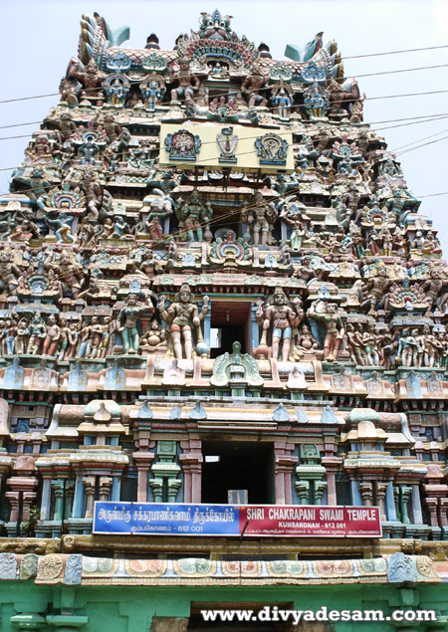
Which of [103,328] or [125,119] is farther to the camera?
[125,119]

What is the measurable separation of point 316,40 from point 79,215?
64.4ft

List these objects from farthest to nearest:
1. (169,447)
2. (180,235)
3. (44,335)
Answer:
1. (180,235)
2. (44,335)
3. (169,447)

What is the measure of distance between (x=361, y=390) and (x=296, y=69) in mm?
21199

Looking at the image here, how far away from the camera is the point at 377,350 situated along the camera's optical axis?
72.2 ft

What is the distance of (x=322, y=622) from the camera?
14281 millimetres

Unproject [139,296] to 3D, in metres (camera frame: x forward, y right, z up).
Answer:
(21.25, -2.61, 0.62)

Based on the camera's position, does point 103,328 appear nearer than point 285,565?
No

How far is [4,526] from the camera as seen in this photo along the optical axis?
17.2 metres

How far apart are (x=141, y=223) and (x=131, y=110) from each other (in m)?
8.31

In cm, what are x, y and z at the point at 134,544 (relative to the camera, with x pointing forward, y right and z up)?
(1549, -202, -519)

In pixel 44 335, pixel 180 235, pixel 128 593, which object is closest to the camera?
pixel 128 593

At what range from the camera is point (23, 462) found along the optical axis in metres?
18.3

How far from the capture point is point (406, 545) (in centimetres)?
1565

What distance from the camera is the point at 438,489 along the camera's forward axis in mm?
18438

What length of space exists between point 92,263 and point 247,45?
714 inches

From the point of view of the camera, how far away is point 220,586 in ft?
45.3

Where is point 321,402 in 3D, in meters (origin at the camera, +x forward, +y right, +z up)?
(18.38, 2.61, -2.33)

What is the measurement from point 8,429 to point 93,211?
961 centimetres

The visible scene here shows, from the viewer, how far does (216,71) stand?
3419cm

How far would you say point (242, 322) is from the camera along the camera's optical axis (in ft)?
79.6

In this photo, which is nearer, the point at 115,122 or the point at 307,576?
the point at 307,576

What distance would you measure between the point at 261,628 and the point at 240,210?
48.4 feet
